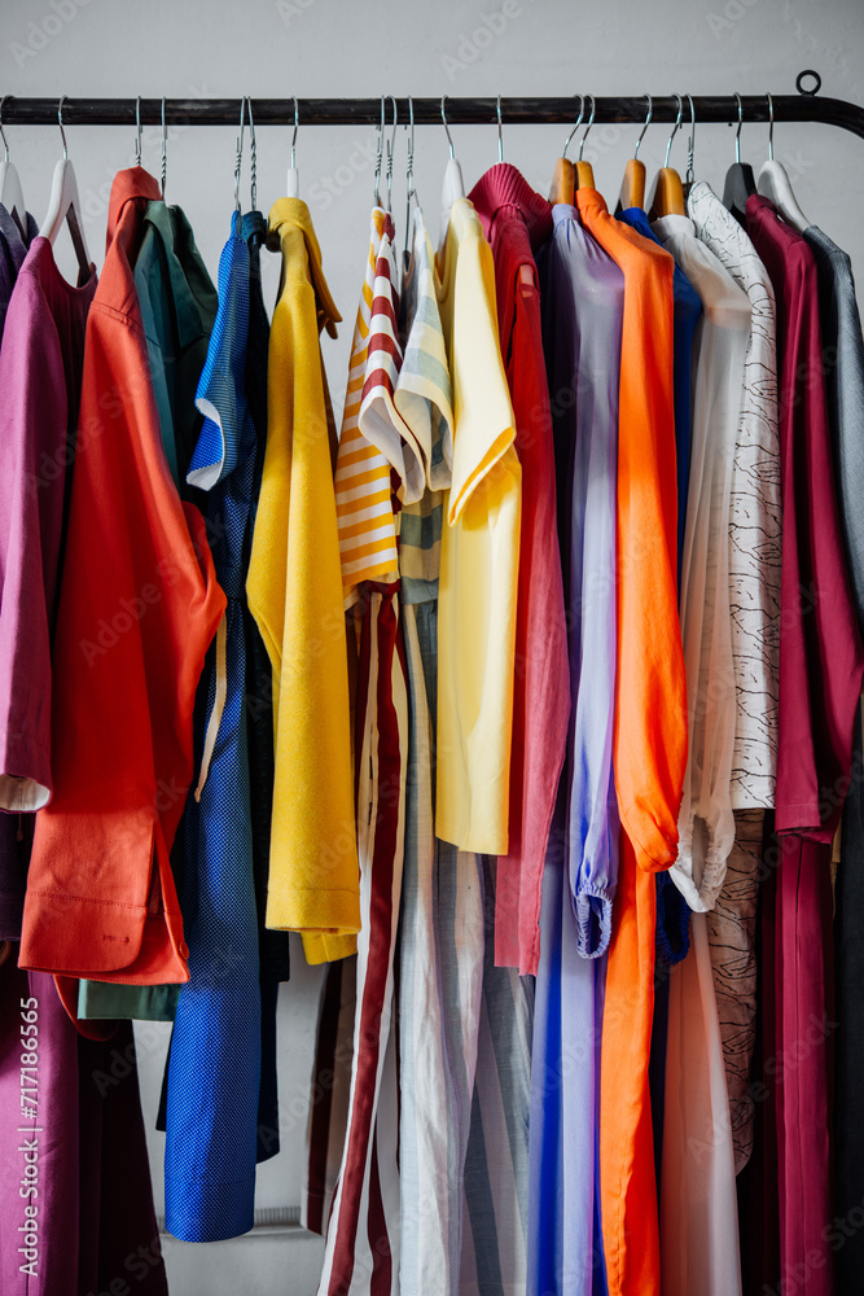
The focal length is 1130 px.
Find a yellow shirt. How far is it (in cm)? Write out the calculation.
Pixel: (303, 608)
Opposite edges: (293, 198), (314, 955)
Span in the image = sqrt((314 - 293)**2 + (955 - 198)**2) = 757 px
Physical span ~ 60.6 cm
Depth = focal length * physical span / span in the image = 1130 * 60.6 / 757 = 90.5 cm
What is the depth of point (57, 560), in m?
0.90
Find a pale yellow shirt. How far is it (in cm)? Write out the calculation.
Pixel: (477, 556)
Opposite edges: (466, 198), (482, 852)
Span in the image = sqrt((482 - 466)**2 + (852 - 198)**2) = 654 px
Physical span ~ 54.1 cm
Depth = focal length * physical span / span in the image = 1130 * 54.1 / 654 = 93.5 cm
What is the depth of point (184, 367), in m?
0.98
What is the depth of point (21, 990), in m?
0.93
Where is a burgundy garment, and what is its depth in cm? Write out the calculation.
Pixel: (540, 564)
Opposite edges: (514, 169), (534, 972)
Span in the image = sqrt((534 - 514)**2 + (972 - 169)**2) = 803 px
Physical span ~ 67.3 cm
Depth = focal length * physical span / span in the image = 1130 * 67.3 / 803 = 94.7 cm
